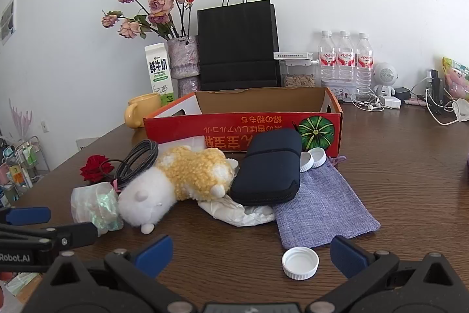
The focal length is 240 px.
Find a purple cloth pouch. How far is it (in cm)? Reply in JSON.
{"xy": [323, 208], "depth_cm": 24.5}
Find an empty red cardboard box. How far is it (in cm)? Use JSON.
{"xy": [242, 133], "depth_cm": 36.4}
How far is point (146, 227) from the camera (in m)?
0.24
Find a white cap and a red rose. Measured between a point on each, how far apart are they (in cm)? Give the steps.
White cap: pixel (300, 263), depth ≈ 19.1 cm
Red rose: pixel (95, 168), depth ≈ 34.5 cm
Gap across the image ≈ 31.4 cm
Depth gap = 34.5 − 19.1 = 15.4 cm
Total distance = √(gap across the image² + depth gap²) = √(31.4² + 15.4²) = 35.0 cm
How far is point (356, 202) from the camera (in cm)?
24.9
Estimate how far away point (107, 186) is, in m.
0.23
